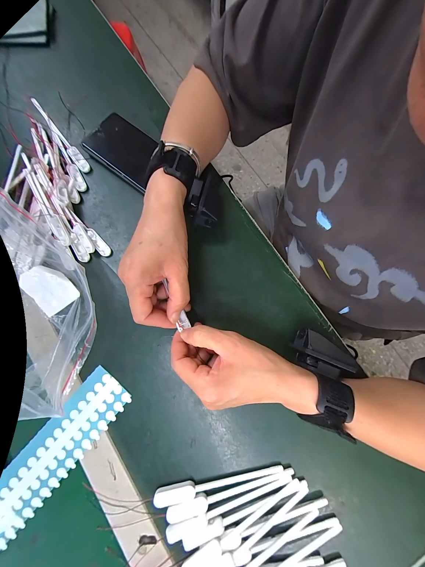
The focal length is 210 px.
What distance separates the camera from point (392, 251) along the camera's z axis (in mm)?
198

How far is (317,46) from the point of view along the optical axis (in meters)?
0.191

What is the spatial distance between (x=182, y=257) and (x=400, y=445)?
10.69 inches

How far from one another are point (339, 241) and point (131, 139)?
31.7 centimetres

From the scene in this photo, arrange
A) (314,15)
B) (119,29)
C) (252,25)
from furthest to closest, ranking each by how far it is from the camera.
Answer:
1. (119,29)
2. (252,25)
3. (314,15)

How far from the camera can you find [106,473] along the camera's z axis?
0.239m

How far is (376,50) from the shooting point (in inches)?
6.37

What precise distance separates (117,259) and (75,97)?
28.0 centimetres

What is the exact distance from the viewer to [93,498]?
0.767 ft

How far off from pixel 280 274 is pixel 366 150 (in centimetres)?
15.2

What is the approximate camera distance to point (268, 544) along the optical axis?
22.1cm

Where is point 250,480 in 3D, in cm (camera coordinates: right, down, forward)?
(4.3, 22.3, 23.7)

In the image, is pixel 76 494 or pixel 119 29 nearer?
pixel 76 494

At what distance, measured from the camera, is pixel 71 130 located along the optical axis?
1.040ft

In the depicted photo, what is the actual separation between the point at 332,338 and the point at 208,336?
0.174 m

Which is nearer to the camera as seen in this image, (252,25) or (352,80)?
(352,80)

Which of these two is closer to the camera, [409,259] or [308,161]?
[409,259]

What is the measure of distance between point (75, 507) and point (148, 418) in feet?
0.396

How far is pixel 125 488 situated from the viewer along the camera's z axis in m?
0.235

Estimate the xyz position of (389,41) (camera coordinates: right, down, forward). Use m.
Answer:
(0.132, -0.179, 0.155)

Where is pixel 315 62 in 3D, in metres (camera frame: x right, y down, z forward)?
(0.100, -0.214, 0.202)

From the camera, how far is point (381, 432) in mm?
193

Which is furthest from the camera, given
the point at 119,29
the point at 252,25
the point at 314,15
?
the point at 119,29
